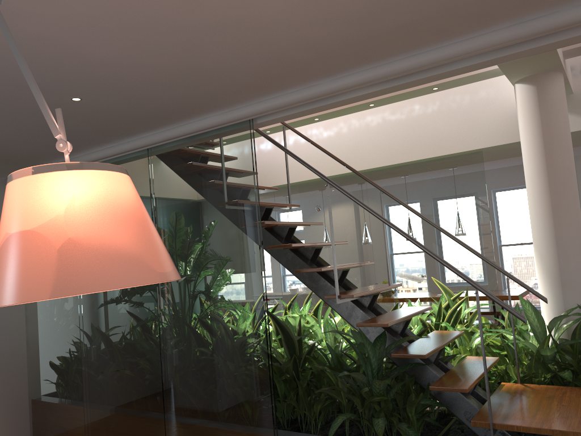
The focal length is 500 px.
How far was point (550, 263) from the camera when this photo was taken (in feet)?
11.5

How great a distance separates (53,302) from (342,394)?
8.81 feet

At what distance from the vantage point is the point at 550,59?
329 centimetres

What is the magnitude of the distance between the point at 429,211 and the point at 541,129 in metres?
1.57

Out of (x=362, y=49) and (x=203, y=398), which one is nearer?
(x=362, y=49)

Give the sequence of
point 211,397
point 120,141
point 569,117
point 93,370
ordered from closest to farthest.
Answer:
point 211,397 < point 120,141 < point 93,370 < point 569,117

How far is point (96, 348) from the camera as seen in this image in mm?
3854

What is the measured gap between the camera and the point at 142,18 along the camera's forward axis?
1.85 m

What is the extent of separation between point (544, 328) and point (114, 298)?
3039mm

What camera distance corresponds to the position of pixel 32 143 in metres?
3.42

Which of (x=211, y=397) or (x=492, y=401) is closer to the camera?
(x=492, y=401)

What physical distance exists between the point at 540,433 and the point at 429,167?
300 cm

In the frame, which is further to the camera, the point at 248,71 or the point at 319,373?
the point at 319,373

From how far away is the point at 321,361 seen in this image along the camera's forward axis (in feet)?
11.2

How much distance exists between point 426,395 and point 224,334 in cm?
125

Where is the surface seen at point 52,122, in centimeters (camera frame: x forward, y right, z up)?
(102, -48, 19)

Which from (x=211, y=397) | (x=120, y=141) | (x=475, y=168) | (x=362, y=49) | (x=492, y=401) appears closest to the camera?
(x=362, y=49)

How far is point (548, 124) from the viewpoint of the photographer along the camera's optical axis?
11.5 ft

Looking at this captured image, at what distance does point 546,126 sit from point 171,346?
9.83ft

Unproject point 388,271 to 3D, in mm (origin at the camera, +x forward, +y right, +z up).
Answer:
(3629, 706, -383)

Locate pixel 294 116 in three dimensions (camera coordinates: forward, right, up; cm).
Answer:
(302, 2, 61)

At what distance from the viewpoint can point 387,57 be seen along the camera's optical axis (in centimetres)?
243

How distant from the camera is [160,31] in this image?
1.96 metres
